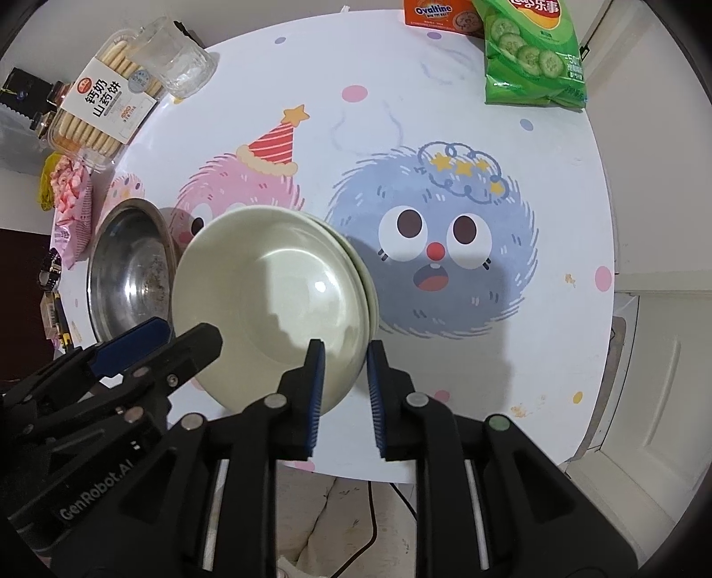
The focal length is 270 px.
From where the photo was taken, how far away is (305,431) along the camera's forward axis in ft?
0.224

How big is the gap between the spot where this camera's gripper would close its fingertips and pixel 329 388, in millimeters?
22

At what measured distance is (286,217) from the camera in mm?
132

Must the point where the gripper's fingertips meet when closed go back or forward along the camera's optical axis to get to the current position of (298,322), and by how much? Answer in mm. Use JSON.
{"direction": "forward", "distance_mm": 41}

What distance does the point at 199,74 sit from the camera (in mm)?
248

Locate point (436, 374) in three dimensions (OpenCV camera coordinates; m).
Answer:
(0.075, 0.077, 0.206)

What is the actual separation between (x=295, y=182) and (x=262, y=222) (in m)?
0.107

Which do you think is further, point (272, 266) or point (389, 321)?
point (389, 321)

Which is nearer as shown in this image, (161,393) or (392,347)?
(161,393)

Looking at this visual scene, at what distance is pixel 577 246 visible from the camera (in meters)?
0.182

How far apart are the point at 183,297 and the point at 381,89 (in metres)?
0.250

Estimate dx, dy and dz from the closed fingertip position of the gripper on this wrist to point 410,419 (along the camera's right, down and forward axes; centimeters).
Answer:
(1.8, 0.5, -5.8)

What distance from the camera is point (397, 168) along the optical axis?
215 millimetres

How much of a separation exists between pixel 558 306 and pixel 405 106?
229 mm

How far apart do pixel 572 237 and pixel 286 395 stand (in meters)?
0.258

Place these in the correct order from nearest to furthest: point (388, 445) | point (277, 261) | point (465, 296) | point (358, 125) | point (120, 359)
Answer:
point (388, 445) → point (120, 359) → point (277, 261) → point (465, 296) → point (358, 125)

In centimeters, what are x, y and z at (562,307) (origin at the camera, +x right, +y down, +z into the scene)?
(19.2, 2.5, 18.4)

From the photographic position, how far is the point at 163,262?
25.6cm

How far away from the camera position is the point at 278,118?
9.41 inches

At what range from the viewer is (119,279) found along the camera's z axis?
0.842ft

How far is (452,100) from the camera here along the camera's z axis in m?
0.206

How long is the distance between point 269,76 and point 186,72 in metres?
0.124

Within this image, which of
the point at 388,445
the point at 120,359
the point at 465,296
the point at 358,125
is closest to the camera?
the point at 388,445

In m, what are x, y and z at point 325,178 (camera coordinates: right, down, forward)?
(-0.016, -0.088, 0.227)

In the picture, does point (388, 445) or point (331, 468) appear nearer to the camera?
point (388, 445)

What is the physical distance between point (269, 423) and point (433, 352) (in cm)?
16.8

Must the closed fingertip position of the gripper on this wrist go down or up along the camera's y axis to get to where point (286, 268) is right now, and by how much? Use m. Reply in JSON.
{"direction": "up", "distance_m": 0.044}
